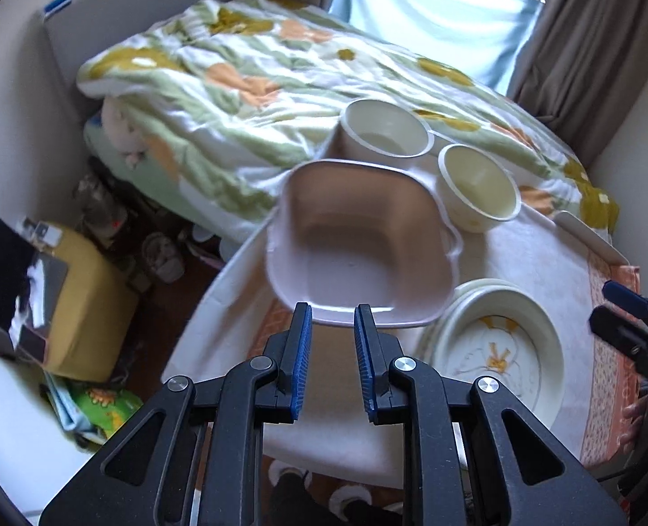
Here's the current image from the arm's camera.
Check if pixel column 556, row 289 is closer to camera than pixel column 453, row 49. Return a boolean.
true
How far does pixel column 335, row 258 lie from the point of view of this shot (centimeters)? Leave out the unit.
29.1
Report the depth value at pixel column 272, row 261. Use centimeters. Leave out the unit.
20.9
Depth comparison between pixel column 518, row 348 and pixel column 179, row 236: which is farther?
pixel column 179, row 236
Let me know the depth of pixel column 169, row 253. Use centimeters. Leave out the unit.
105.2
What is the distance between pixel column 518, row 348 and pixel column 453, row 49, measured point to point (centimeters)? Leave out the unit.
166.3
